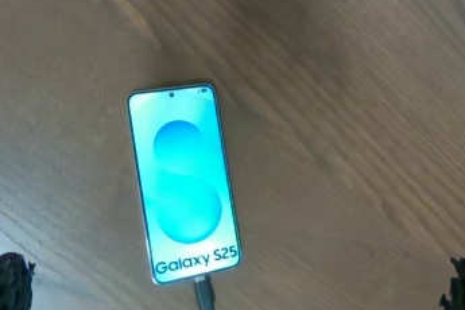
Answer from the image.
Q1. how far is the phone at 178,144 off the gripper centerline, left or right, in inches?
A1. 1.9in to the left.

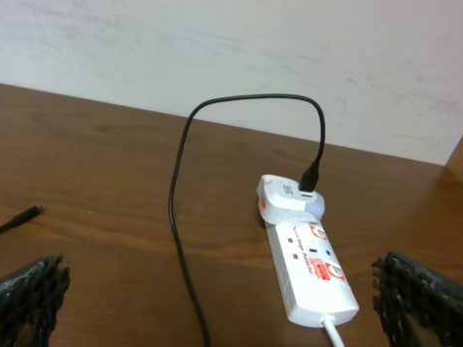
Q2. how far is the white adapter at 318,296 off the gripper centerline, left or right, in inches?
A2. 3.6in to the right.

